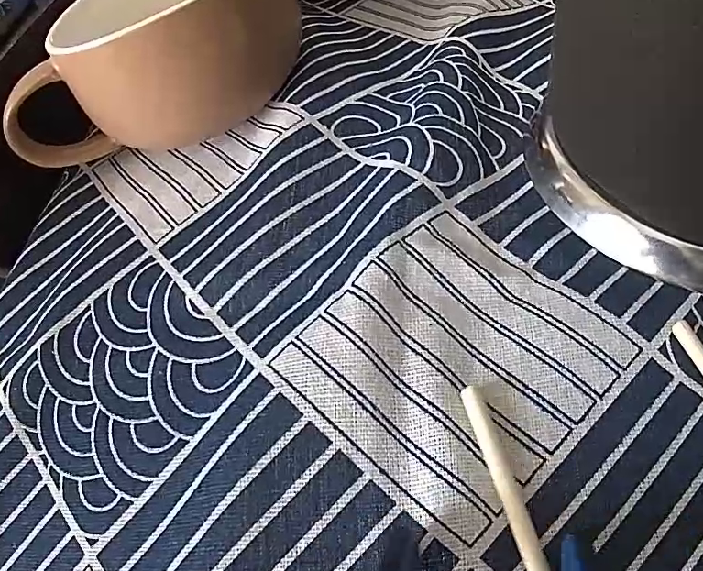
Of the point at (622, 2) and the point at (39, 516), which one is farther from the camera? The point at (39, 516)
The point at (610, 565) or the point at (262, 470): which one is farther away from the camera? The point at (262, 470)
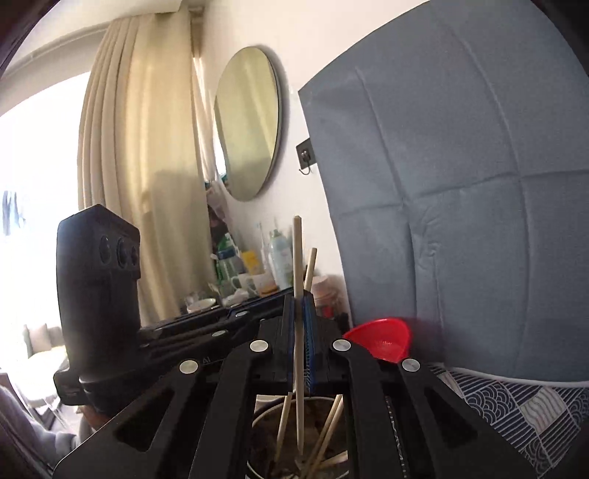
Of the point at (351, 191) and the point at (205, 358), which one is farther from the camera? The point at (351, 191)
The point at (290, 58) or the point at (225, 86): which one is farther away from the camera? The point at (225, 86)
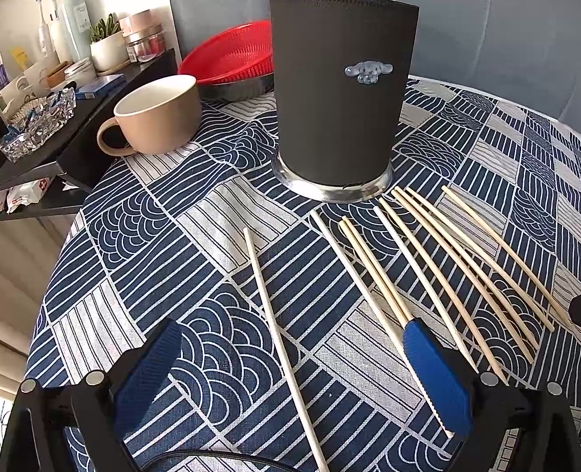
Of the point at (203, 467) and the point at (259, 240), which one is farther from the camera? The point at (259, 240)
The point at (92, 88) or the point at (364, 191): which one is farther away from the camera? The point at (92, 88)
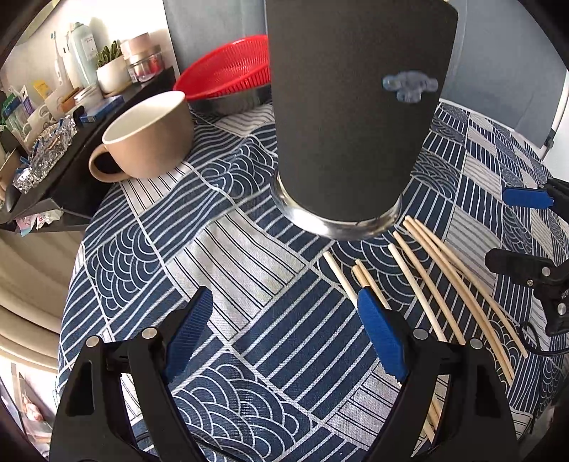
Of the point at (357, 91) and the point at (314, 302), which one is farther from the camera? The point at (314, 302)
The point at (173, 324) or the point at (326, 392): which one is farther away from the camera? The point at (326, 392)
